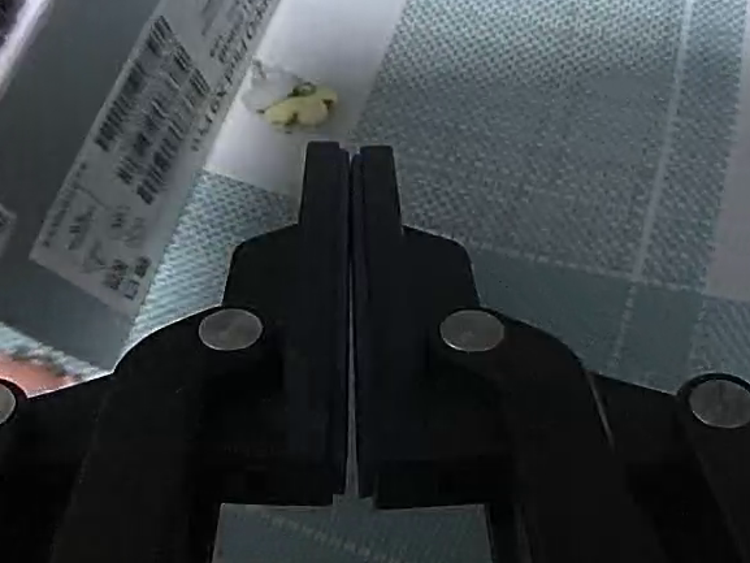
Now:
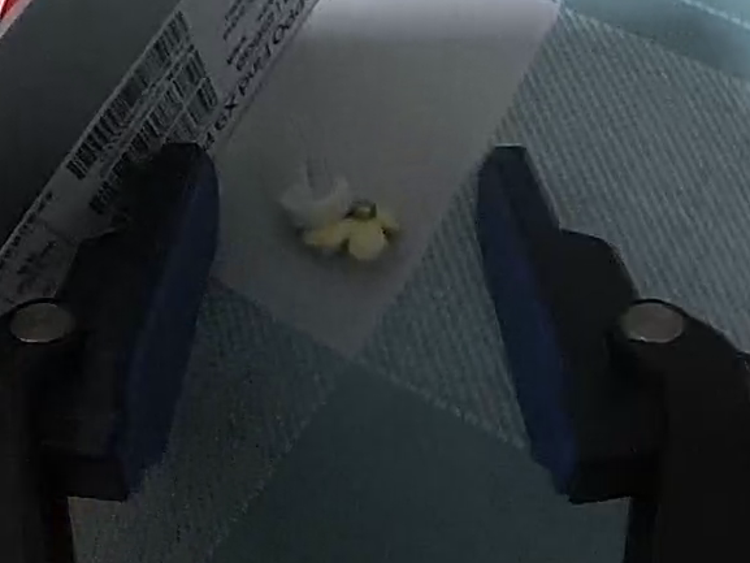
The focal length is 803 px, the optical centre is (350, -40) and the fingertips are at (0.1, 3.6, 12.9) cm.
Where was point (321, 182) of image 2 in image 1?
[271, 77]
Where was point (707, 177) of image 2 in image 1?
[574, 14]
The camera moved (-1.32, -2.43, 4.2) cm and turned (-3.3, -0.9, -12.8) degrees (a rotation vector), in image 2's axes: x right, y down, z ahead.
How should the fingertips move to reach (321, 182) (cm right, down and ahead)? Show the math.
Match in image 1: (271, 77)
Lens distortion: small
Corrected for the turn = (271, 77) rotated by (3.3, 0.9, 12.8) degrees = (265, 12)
Shift in y = 12 - 182 = -170 px
Pixels from centre = 12 - (-40) = 52 px
Depth = (focal length · move down - pixels from centre · move ahead) / shift = (803 · (-2.43) - 52 · 4.2) / (-170) = (-1951.29 - 218.4) / (-170) = -2169.69 / (-170) = 12.8 cm
Right of the camera = (x - centre x) · depth / focal length = (321 - 350) · 12.8 / 803 = -0.5 cm
Down from the camera = (y - centre y) · depth / focal length = (182 - (-40)) · 12.8 / 803 = 3.5 cm
Offset = (right, down, depth) - fingertips = (-0.5, 3.5, 12.8) - (0.1, 3.6, 12.9) = (-0.6, -0.1, -0.1) cm
Between the fingers? yes
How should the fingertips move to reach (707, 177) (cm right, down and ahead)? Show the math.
Match in image 1: (574, 14)
Lens distortion: too large to triangulate
Depth ≈ 12.3 cm
Right of the camera ≈ 6.0 cm
Down from the camera ≈ 3.7 cm
Offset = (right, down, depth) - fingertips = (6.0, 3.7, 12.3) - (0.1, 3.6, 12.9) = (5.9, 0.1, -0.6) cm
Between the fingers? no
